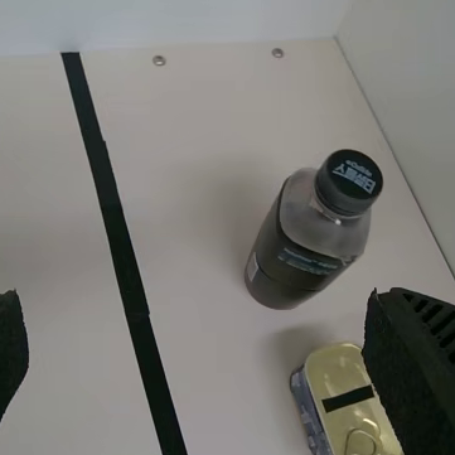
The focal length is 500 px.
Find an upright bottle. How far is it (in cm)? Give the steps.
Pixel: (306, 236)
Opposite edges: (271, 208), (362, 254)
Apparent span = sqrt((362 - 271)**2 + (254 - 208)**2) = 102 px
Physical span ~ 7.0 cm
Distance from the camera = focal length * physical span / apparent span = 500 * 7.0 / 102 = 34.3 cm
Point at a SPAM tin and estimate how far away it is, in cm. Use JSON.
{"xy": [348, 417], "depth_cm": 36.5}
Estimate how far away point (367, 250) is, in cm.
48.5
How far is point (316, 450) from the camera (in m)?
0.380
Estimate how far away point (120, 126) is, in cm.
48.0
